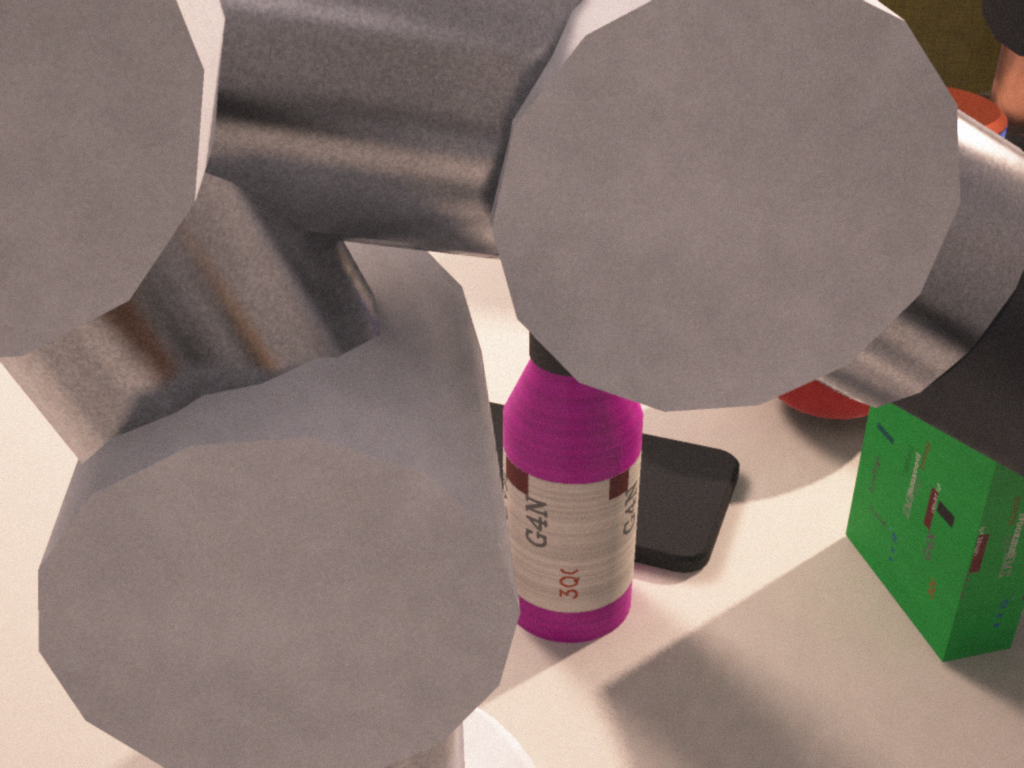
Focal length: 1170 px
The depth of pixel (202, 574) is 203mm.
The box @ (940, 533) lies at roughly 400mm from the camera.
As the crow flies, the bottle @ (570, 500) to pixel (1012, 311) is 175mm.
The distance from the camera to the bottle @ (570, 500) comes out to 385mm.
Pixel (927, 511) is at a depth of 406mm.
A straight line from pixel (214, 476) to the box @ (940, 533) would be 288mm long.
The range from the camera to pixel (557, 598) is 409mm.
